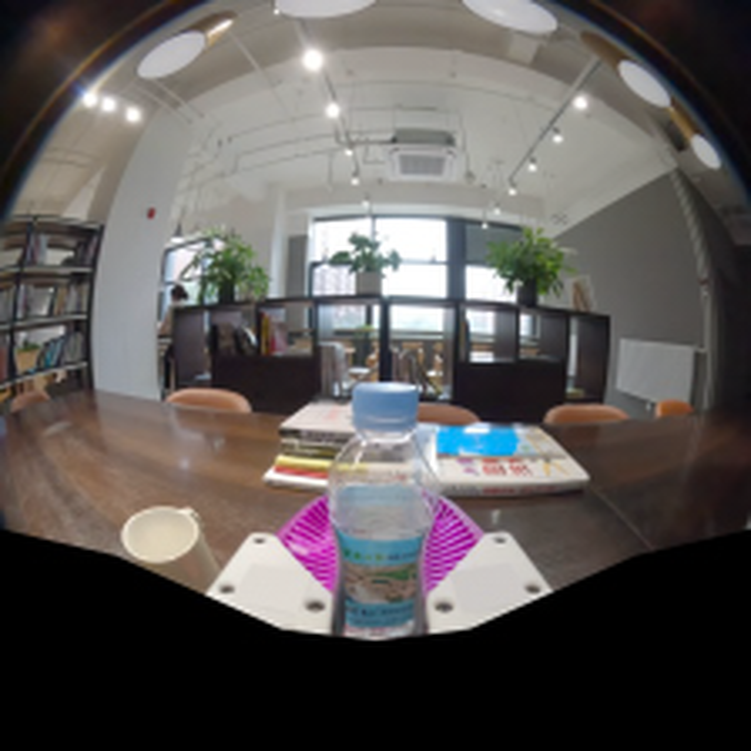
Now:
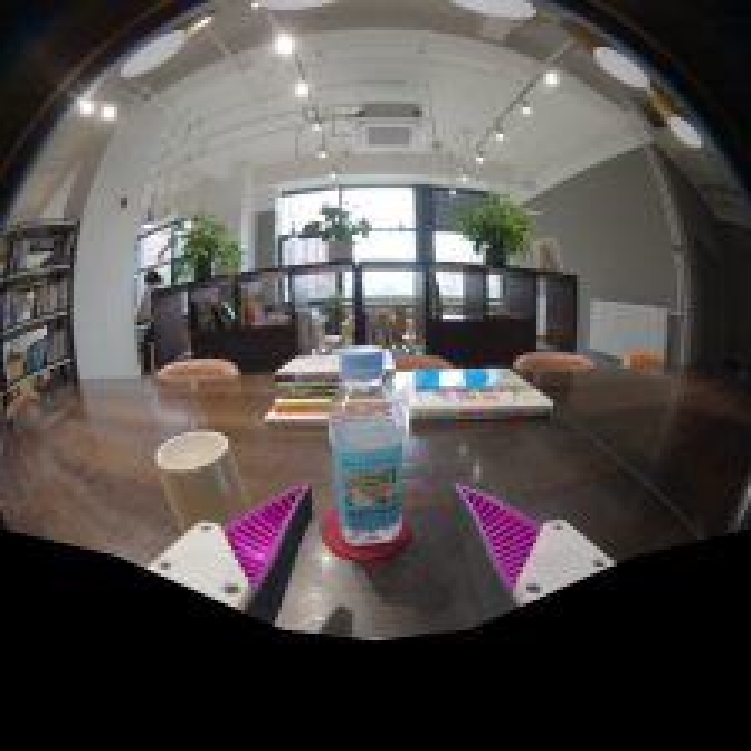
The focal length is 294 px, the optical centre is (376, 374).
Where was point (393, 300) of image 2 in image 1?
[422, 334]
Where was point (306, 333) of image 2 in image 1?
[329, 367]
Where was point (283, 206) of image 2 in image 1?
[315, 231]
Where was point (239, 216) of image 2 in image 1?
[270, 239]
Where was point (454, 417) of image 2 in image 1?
[477, 494]
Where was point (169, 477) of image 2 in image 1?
[135, 560]
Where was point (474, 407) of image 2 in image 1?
[501, 482]
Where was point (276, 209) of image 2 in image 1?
[308, 234]
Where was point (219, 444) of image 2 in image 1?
[189, 530]
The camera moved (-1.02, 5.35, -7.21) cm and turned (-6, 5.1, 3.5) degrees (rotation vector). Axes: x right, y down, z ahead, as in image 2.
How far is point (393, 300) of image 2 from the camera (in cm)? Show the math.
Same point in image 1: (422, 334)
Lens distortion: small
Without the rotation = (422, 334) rotated by (6, -5.1, -3.5) degrees = (393, 301)
Parallax in y = 301 - 300 = 1 px, too small to triangulate
Depth by eye ≈ 565.5 cm
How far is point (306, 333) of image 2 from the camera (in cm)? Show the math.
Same point in image 1: (329, 367)
Lens distortion: small
Without the rotation = (329, 367) rotated by (6, -5.1, -3.5) degrees = (300, 339)
Parallax in x = 300 - 306 = -6 px, too small to triangulate
Depth by eye ≈ 172.2 cm
